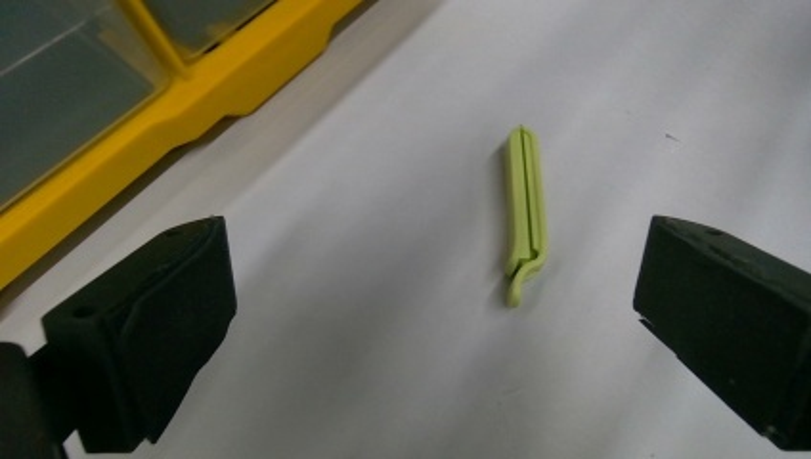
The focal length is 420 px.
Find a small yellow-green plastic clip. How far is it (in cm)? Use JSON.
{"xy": [526, 211], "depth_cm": 14.1}
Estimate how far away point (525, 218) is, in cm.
13.8
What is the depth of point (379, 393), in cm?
12.8
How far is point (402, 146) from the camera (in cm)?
17.0
